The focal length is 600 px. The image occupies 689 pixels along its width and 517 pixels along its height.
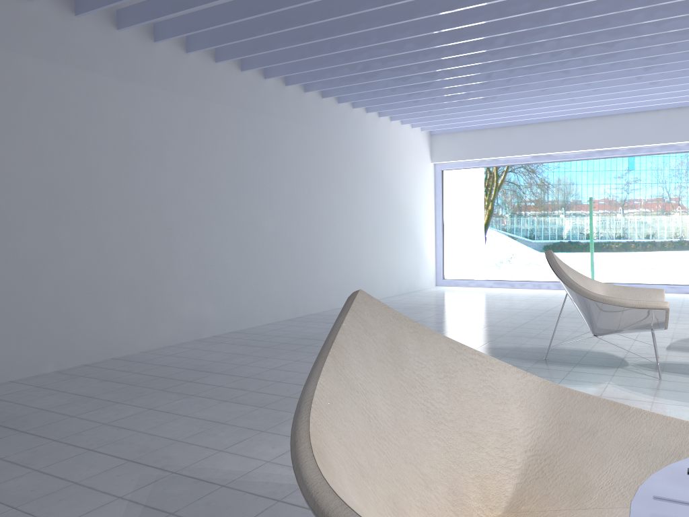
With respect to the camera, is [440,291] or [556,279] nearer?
[440,291]

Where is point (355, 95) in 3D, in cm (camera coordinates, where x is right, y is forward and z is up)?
(13, 704, 192)

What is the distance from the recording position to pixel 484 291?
29.0ft

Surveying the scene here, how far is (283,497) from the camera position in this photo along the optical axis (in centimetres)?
204

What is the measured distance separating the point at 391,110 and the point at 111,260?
4682mm

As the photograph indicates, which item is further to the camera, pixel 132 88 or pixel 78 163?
pixel 132 88

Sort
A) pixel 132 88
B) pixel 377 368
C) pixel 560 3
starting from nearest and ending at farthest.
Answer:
pixel 377 368, pixel 560 3, pixel 132 88

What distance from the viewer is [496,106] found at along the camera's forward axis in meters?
7.58

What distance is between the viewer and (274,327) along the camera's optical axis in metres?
5.78

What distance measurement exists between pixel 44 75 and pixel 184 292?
1.97 meters

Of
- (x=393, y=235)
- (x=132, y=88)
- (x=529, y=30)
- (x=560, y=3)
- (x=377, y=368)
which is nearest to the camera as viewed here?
(x=377, y=368)

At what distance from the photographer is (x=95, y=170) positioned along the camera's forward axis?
14.2 feet

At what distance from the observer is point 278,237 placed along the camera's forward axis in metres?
6.19

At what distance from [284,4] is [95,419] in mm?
2906

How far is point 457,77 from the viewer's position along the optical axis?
639 centimetres

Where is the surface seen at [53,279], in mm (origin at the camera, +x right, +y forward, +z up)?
(-1977, 4053, -139)

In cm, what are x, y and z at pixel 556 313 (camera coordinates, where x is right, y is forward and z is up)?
(226, 637, -59)

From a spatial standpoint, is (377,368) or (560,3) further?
(560,3)

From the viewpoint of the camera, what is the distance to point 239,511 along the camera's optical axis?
1.94m

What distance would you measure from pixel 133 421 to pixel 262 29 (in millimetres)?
3129

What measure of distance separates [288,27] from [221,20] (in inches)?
19.6

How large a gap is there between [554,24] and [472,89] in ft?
7.01

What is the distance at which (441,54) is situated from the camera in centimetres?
537
